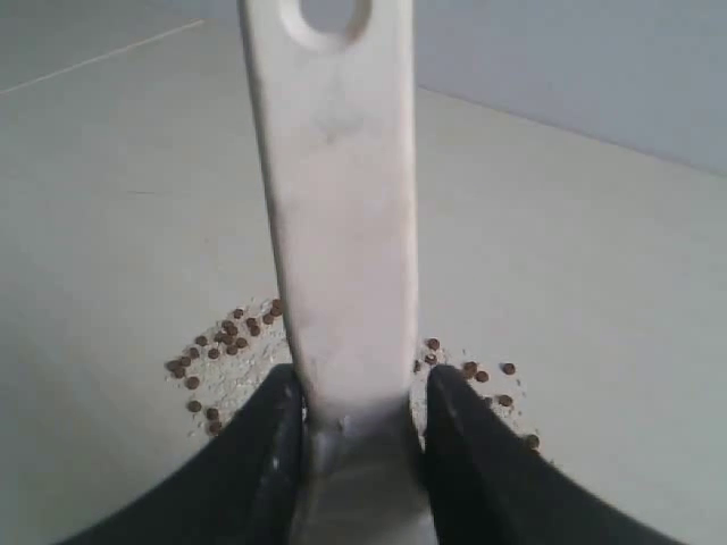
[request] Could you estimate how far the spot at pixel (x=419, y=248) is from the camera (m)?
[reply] 0.476 meters
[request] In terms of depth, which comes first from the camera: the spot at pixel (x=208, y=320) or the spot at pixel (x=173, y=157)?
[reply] the spot at pixel (x=208, y=320)
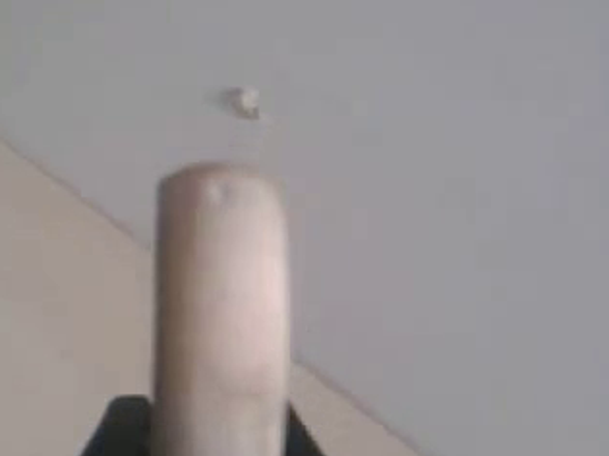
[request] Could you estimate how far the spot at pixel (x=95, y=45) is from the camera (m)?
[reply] 0.538 meters
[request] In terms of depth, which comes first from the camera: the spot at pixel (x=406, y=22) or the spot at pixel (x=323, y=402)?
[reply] the spot at pixel (x=406, y=22)
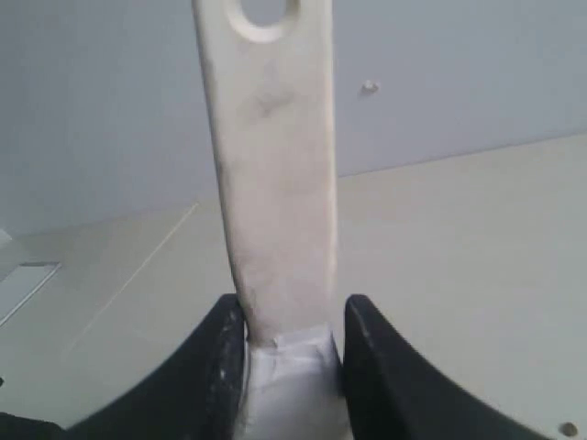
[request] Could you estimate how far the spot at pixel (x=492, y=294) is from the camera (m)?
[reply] 0.392 meters
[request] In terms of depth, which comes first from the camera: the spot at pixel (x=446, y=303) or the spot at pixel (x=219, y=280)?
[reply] the spot at pixel (x=446, y=303)
